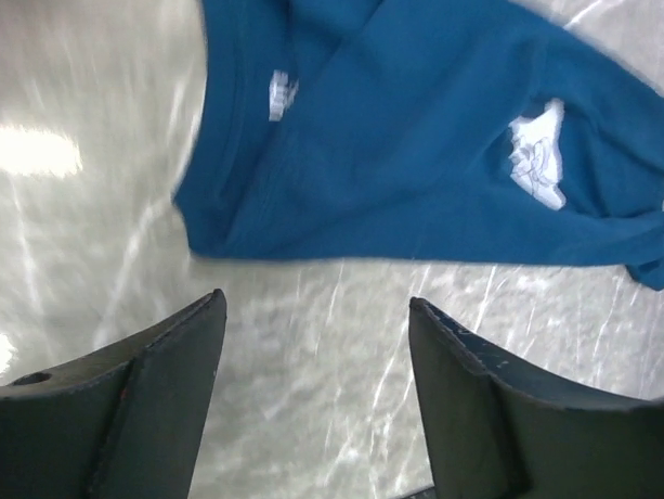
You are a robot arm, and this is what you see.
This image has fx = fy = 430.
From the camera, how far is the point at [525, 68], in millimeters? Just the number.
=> 368
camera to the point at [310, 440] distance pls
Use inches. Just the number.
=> 11.6
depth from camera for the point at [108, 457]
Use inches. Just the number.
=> 2.8
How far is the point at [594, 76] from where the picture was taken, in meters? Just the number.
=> 0.443
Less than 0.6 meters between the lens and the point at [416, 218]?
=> Yes
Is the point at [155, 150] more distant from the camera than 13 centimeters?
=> Yes
